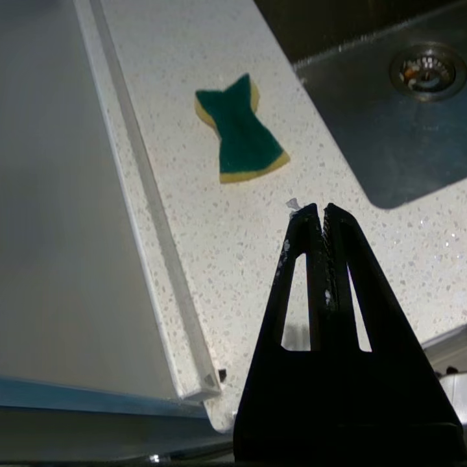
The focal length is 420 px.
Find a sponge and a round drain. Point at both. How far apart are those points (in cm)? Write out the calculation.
Sponge: at (251, 154), depth ~ 34.9 cm
Round drain: at (427, 72), depth ~ 65.0 cm
Gap in the image plane ~ 31.8 cm
Depth gap = 65.0 - 34.9 = 30.1 cm
Straight-line distance = sqrt(gap in the image plane**2 + depth gap**2) = sqrt(31.8**2 + 30.1**2) = 43.8 cm
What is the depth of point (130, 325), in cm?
22.4
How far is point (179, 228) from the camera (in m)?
0.343
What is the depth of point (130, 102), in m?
0.390
